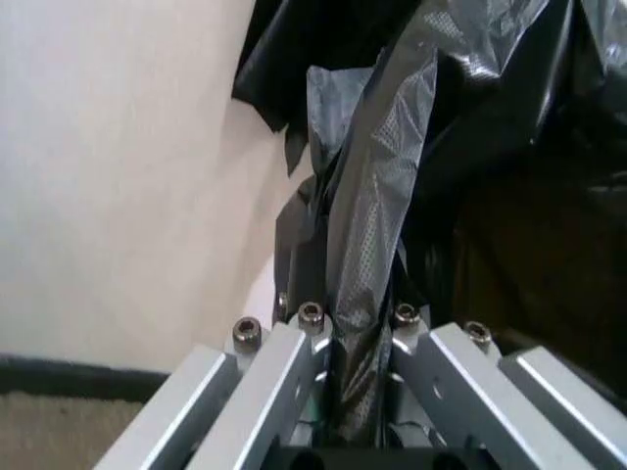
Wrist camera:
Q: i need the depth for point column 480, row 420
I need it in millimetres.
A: 65 mm
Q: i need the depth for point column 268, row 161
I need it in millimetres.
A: 391 mm
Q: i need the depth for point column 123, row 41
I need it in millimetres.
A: 293 mm
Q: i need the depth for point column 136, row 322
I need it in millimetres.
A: 438 mm
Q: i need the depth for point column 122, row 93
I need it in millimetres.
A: 312 mm
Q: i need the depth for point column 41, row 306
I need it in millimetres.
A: 386 mm
